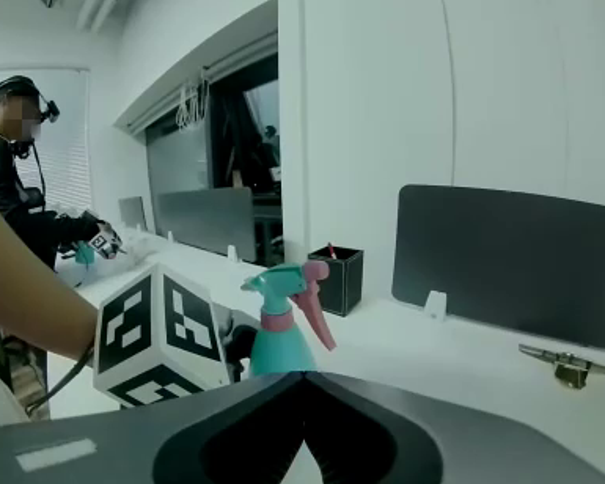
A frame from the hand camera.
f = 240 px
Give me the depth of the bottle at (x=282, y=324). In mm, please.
206 mm

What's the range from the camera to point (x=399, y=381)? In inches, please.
11.0 in

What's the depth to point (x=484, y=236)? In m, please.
0.328 m

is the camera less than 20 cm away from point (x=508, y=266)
No

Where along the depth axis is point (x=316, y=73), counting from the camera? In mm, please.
665 mm

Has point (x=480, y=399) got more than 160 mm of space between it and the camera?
Yes

